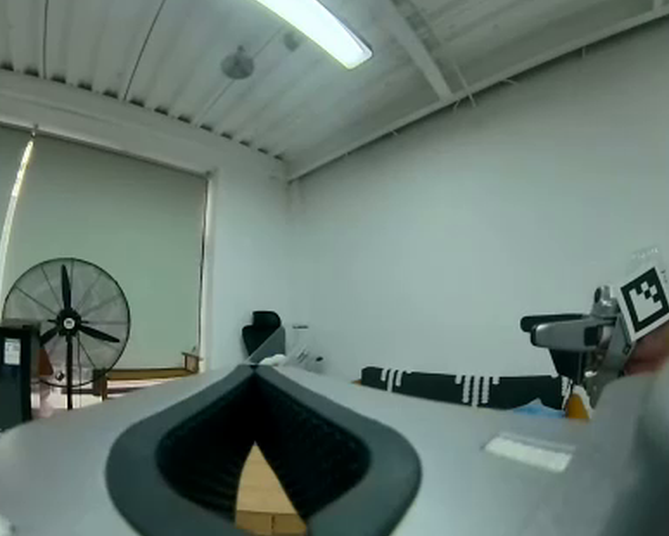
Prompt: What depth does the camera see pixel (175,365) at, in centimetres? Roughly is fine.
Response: 191

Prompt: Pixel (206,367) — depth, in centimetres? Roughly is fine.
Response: 202

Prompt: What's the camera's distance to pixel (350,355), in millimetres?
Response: 2440

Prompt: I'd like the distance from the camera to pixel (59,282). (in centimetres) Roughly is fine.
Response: 95

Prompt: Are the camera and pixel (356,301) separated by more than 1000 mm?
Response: Yes

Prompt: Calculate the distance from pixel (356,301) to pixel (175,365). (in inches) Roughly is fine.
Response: 67

